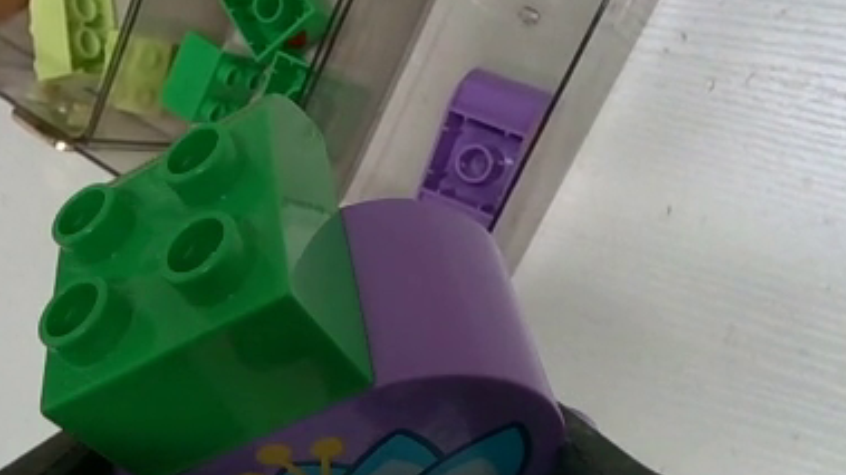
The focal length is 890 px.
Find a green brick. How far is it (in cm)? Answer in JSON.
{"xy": [204, 326], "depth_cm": 9.2}
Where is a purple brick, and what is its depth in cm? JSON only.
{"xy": [496, 114], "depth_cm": 30.5}
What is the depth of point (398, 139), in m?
0.343
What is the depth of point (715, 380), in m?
0.304
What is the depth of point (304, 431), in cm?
10.7
